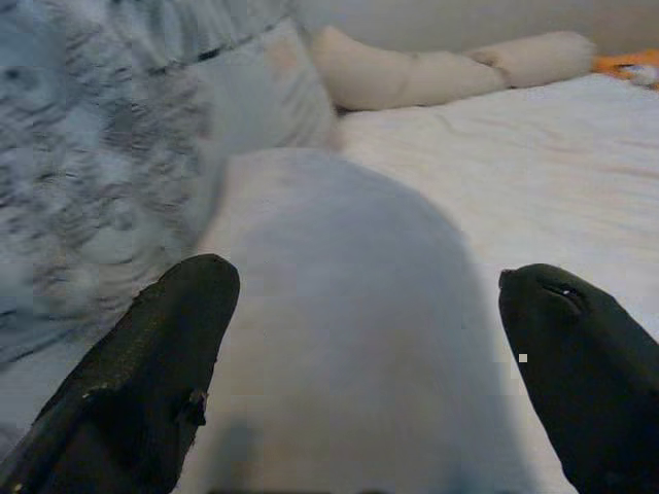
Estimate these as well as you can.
How far away does the grey pillow located at 134,175 sit from the point where this was shot? -> 28.0cm.
What is the distance between the camera and the spot at pixel 420,275? -> 26.4cm.
Could you check which is nearer to the camera, the spot at pixel 36,318 or the spot at pixel 620,435? -> The spot at pixel 620,435.
Quick one: the spot at pixel 57,214 nearer the lens than the spot at pixel 308,111? -> Yes.
Camera-to-spot at pixel 482,173 range? -> 69.4cm.
